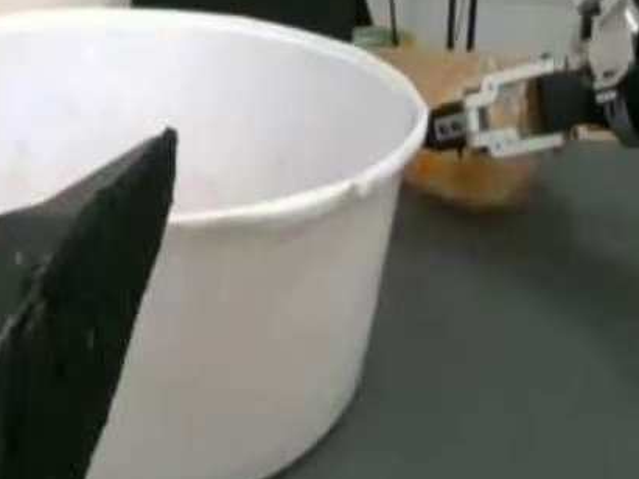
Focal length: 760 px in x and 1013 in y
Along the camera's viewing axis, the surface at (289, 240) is 25.2 centimeters out.
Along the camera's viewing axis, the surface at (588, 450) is 30.6 centimeters out.
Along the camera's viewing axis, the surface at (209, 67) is 42.2 centimeters out.
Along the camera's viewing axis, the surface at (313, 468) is 29.5 centimeters out.
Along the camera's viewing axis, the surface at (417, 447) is 30.5 centimeters out.
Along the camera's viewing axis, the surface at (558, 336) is 37.3 centimeters out.
